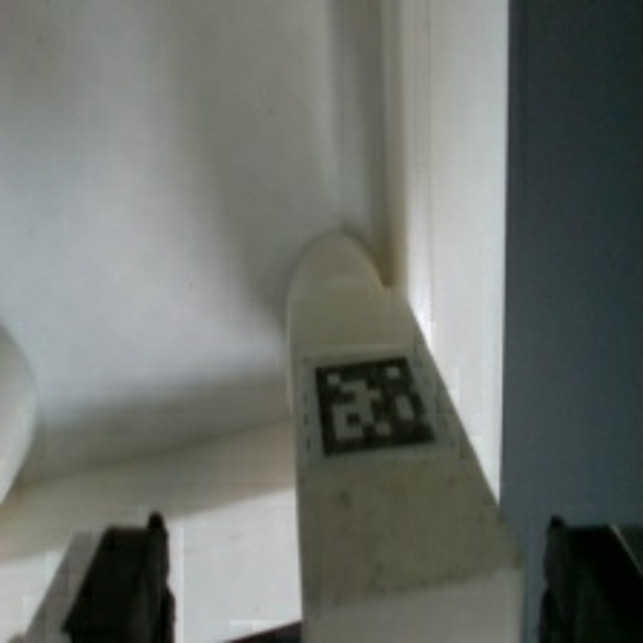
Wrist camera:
The Euclidean distance from the leg @ column 388, row 460 to the spot at column 27, row 578 measures 0.116 metres.
The Euclidean distance from the spot at column 110, row 400 to the spot at column 262, row 541 measures 0.059 metres.
The Euclidean distance from the spot at column 44, row 578 to the spot at column 365, row 251 measures 0.111 metres.
The Euclidean distance from the spot at column 472, row 190 to the spot at column 99, row 322 measures 0.116 metres.
In this image, the depth of the leg @ column 388, row 460 is roughly 0.078 metres.
The depth at the spot at column 44, row 578 is 0.133 metres.
The spot at column 472, row 190 sits 0.123 metres from the camera.
